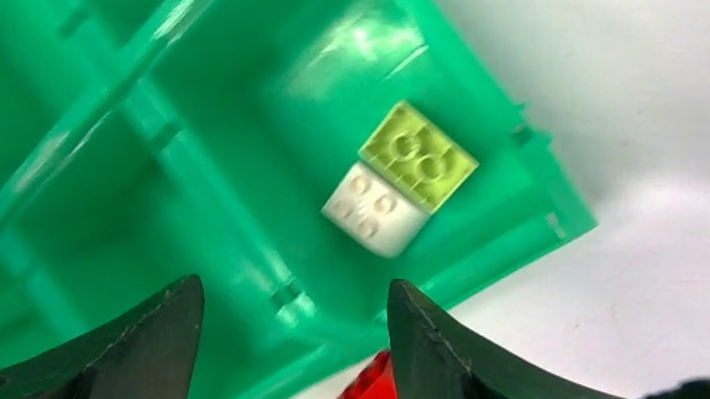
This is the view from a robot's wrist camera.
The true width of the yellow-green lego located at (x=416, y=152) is 3.3 centimetres.
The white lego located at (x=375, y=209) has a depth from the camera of 26.7 centimetres.
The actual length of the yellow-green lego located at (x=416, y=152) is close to 4.7 centimetres.
